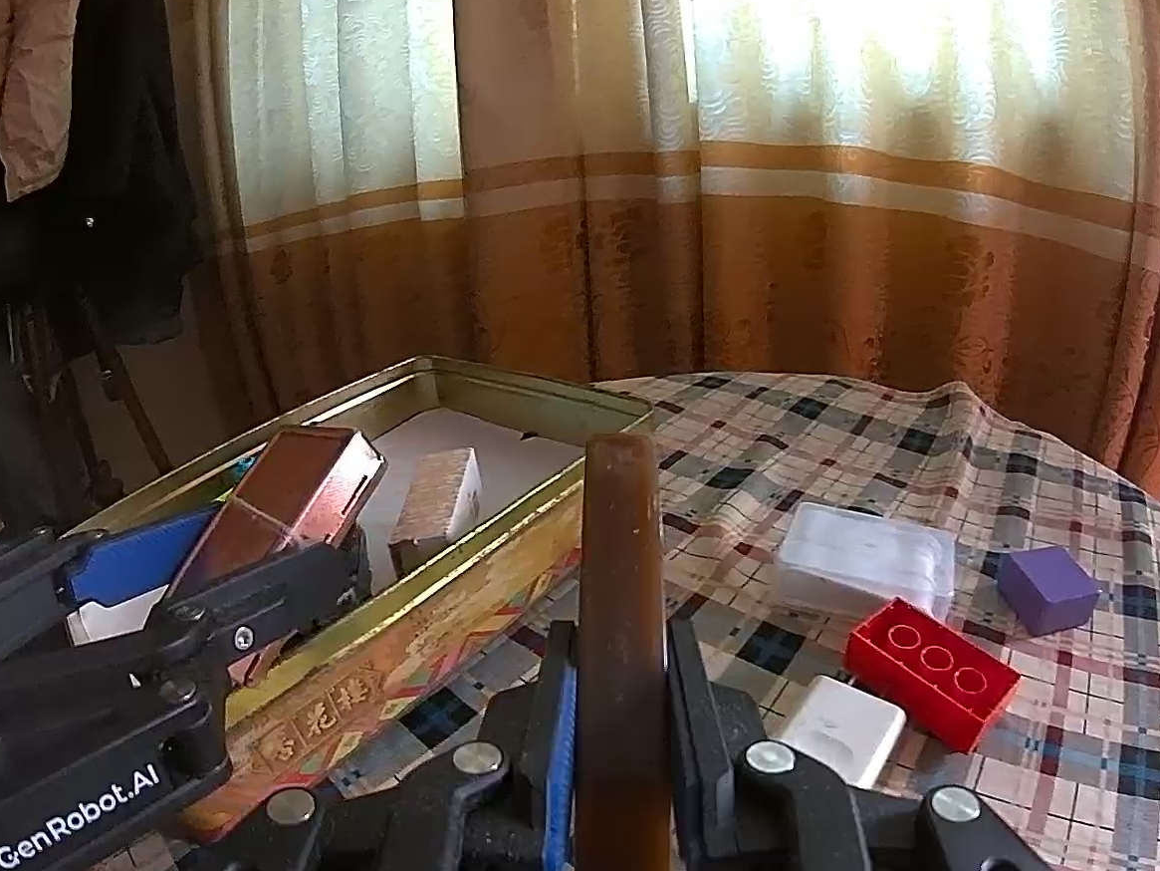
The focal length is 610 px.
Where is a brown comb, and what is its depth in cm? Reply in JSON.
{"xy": [620, 736], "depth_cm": 9.8}
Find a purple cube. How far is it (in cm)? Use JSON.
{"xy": [1042, 584], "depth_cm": 21.9}
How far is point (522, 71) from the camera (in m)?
0.651
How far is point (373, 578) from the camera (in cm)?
26.8
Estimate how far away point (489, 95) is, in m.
0.659
